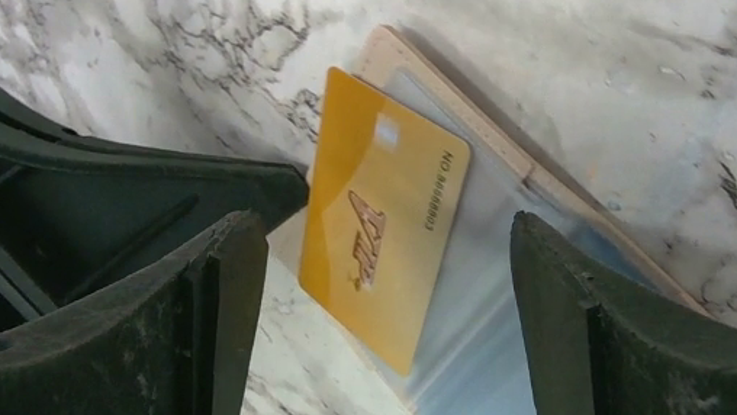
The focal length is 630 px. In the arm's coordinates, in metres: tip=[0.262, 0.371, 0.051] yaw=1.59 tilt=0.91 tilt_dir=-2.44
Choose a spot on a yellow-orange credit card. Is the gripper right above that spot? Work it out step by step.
Yellow-orange credit card: at (392, 160)
Going straight down, the gripper lands at: (456, 197)
Gap right in the image: about -0.022 m
Gap up in the image: about 0.007 m
Image right, in the arm's axes = (cos(yaw), sin(yaw)) = (cos(1.59), sin(1.59)) = (-0.019, 1.000)
Image up, in the arm's axes = (-sin(yaw), cos(yaw)) = (-1.000, -0.019)
Move = gap right * image right + gap up * image up = -0.022 * (-0.019, 1.000) + 0.007 * (-1.000, -0.019) = (-0.007, -0.022) m
Target = tip + move = (0.262, 0.371) + (-0.007, -0.022) = (0.255, 0.349) m
Distance to move = sqrt((-0.007)^2 + (-0.022)^2) = 0.023 m
Lined up (within 0.02 m)? 0.023 >= 0.02, so no
